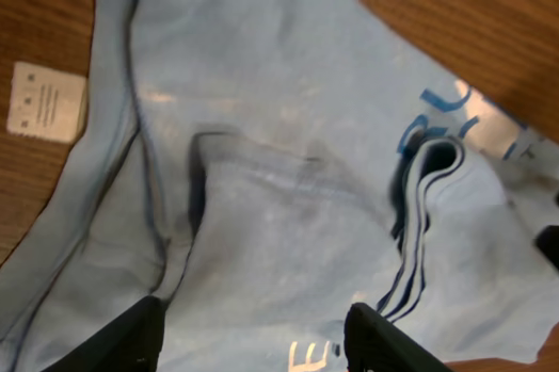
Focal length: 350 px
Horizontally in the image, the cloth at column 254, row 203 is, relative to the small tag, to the right.
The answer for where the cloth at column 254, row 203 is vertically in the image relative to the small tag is down.
